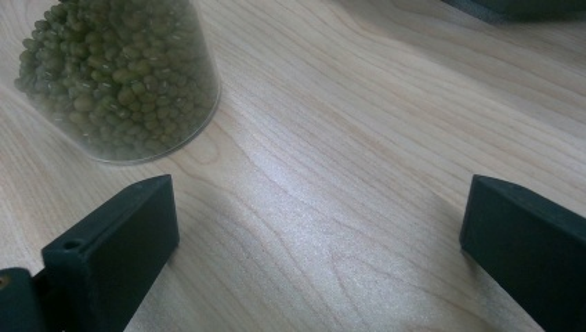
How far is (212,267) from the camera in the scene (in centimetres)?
8.9

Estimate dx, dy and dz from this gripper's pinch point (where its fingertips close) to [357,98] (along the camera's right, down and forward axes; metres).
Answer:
(0.017, -0.033, 0.006)

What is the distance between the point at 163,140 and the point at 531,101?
0.458 feet

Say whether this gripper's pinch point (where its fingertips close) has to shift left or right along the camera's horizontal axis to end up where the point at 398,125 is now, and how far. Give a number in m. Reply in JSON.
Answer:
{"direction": "right", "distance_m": 0.031}

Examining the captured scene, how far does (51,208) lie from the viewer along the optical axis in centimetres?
9.9

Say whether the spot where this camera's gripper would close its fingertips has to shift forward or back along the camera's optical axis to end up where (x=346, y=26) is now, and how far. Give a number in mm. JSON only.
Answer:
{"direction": "forward", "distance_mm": 26}

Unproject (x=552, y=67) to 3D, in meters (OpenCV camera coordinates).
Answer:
(0.109, -0.042, 0.126)

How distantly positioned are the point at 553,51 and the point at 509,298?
0.115m

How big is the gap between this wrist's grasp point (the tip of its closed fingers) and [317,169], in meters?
0.010

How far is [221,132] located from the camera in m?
0.112

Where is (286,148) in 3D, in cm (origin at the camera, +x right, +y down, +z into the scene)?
(-0.2, -0.6, 10.8)

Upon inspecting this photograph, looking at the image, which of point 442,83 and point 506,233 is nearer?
point 506,233

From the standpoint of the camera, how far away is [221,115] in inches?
4.54

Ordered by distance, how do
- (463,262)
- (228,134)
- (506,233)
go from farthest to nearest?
(228,134)
(463,262)
(506,233)

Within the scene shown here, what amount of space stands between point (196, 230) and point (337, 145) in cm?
5.6

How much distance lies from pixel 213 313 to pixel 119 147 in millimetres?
61

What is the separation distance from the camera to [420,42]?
133mm

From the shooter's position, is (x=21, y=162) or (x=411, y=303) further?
(x=21, y=162)

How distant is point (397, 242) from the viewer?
92 millimetres

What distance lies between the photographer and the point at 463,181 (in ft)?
0.332

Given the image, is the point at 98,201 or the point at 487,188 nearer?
the point at 487,188

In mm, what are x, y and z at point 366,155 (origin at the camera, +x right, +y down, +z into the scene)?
(26, -4, 106)

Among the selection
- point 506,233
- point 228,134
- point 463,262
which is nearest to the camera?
point 506,233

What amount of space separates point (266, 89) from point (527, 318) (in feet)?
0.353

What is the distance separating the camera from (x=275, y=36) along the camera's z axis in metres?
0.135

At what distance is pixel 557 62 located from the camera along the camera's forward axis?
12.7 centimetres
